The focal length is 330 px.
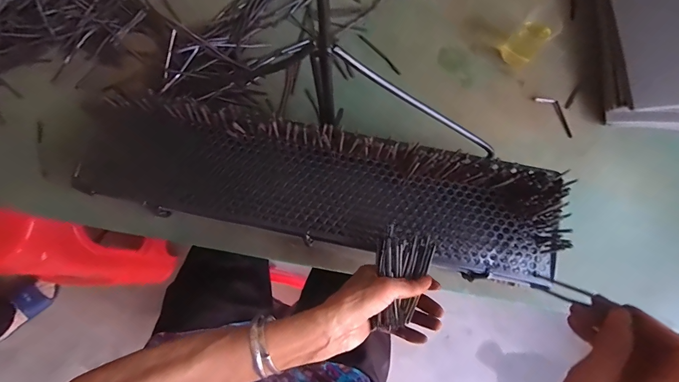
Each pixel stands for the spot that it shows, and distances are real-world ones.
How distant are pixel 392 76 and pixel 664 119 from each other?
15.88 inches

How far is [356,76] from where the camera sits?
53.4cm

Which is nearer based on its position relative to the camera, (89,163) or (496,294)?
(89,163)

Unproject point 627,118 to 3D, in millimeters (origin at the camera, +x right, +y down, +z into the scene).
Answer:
(428, -107, 490)

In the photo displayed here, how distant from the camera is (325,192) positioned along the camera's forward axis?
0.414m

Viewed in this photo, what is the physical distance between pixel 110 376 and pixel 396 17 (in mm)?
610

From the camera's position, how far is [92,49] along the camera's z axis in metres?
0.540

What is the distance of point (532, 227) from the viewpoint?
1.313 feet

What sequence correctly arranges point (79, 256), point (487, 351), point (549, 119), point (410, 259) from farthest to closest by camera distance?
point (487, 351)
point (79, 256)
point (549, 119)
point (410, 259)

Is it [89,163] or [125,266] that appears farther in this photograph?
[125,266]

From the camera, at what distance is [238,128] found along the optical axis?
1.369ft

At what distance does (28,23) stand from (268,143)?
0.469 metres

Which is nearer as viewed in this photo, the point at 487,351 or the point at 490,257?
the point at 490,257

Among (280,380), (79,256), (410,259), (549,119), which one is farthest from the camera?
(79,256)

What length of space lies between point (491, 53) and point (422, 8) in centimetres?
13.8

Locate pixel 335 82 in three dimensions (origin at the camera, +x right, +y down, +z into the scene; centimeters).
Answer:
(-0.7, -17.8, 54.1)

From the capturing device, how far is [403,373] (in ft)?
3.242

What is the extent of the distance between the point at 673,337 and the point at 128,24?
762mm

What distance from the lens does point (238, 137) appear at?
1.410 feet

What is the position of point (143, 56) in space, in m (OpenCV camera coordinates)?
(-0.328, -0.225, 0.551)

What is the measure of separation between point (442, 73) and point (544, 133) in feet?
0.607

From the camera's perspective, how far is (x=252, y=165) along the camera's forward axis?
42.5cm

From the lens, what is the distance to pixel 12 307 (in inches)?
38.08
